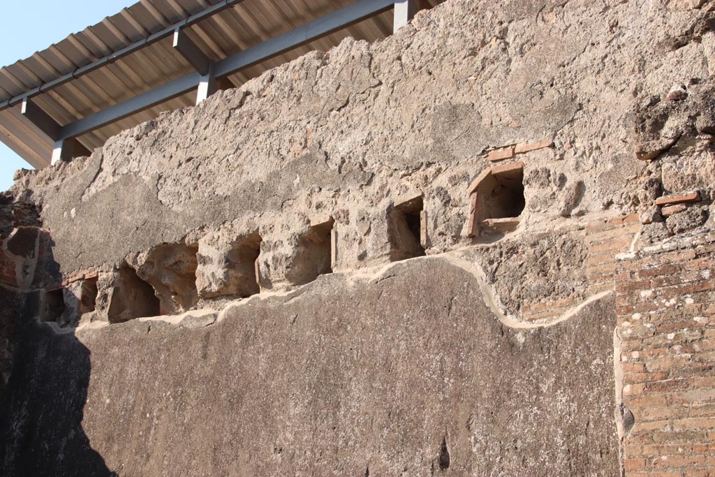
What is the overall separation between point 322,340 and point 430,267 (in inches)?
23.7

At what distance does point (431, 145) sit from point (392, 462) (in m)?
1.35

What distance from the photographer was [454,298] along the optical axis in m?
3.35

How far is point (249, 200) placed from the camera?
14.3 feet

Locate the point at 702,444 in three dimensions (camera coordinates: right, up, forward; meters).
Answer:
(0.99, -0.59, 2.46)

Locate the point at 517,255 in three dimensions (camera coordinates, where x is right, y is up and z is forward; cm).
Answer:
(61, -7, 329)

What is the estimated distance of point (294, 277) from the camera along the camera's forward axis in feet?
13.4

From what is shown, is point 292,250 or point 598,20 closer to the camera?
point 598,20

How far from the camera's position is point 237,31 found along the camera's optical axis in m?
5.95

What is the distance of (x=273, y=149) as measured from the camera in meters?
4.38

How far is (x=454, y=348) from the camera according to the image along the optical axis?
326 cm

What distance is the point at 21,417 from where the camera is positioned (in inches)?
191

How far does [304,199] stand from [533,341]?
58.3 inches

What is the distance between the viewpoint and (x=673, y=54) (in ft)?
10.3

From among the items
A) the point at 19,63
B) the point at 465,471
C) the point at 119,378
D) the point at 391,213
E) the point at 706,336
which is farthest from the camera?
the point at 19,63

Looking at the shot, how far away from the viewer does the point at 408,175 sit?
12.3ft

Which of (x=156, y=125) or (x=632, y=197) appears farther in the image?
(x=156, y=125)

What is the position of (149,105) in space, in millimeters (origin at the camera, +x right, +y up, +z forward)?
(-1610, 1024, 6648)

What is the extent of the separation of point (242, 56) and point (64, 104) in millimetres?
1796

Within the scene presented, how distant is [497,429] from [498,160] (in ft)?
3.60

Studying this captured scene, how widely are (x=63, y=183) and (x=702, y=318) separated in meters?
4.18

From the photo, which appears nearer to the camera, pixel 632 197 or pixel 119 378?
pixel 632 197

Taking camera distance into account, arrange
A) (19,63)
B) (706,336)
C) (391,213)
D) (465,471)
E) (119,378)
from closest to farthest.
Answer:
1. (706,336)
2. (465,471)
3. (391,213)
4. (119,378)
5. (19,63)
